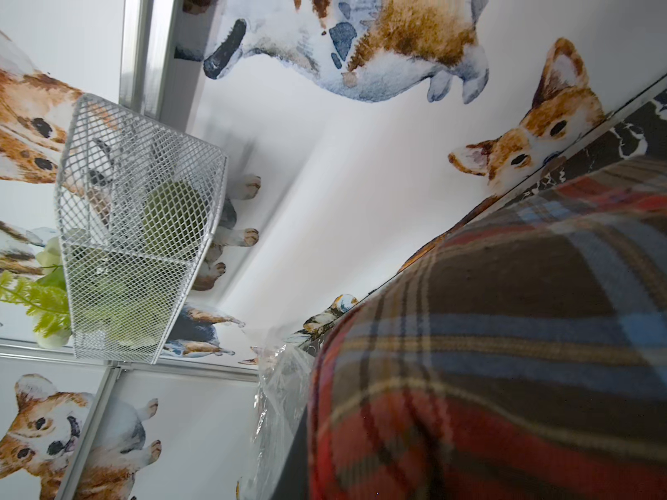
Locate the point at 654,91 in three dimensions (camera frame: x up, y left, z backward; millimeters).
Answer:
(148, -324, -276)

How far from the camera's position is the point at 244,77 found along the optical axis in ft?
0.909

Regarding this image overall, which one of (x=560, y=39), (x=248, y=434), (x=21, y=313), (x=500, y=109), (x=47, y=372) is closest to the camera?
(x=560, y=39)

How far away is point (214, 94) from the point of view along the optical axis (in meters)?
0.288

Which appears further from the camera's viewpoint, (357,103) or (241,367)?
(241,367)

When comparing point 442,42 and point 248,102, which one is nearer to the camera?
point 442,42

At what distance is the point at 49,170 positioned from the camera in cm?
34.8

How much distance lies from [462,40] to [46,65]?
0.382 meters

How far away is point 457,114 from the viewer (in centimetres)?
31.2

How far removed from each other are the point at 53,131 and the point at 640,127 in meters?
0.607

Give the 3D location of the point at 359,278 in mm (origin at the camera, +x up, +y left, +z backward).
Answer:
(-54, -52, -561)

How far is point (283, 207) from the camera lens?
0.410 meters

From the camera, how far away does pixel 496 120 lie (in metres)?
0.318

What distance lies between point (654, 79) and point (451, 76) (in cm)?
21.5

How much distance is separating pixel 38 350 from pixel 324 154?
876 millimetres

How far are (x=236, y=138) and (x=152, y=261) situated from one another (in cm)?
15.4

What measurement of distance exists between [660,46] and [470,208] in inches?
8.91

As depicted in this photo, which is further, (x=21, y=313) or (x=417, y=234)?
(x=21, y=313)

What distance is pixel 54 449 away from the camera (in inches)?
25.58

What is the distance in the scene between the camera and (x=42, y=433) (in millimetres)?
652

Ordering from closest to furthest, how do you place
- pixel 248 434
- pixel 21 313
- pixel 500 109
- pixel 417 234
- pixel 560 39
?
pixel 560 39 → pixel 500 109 → pixel 417 234 → pixel 21 313 → pixel 248 434

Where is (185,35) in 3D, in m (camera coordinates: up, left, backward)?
(0.175, 0.130, -0.251)

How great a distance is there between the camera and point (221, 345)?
791 millimetres
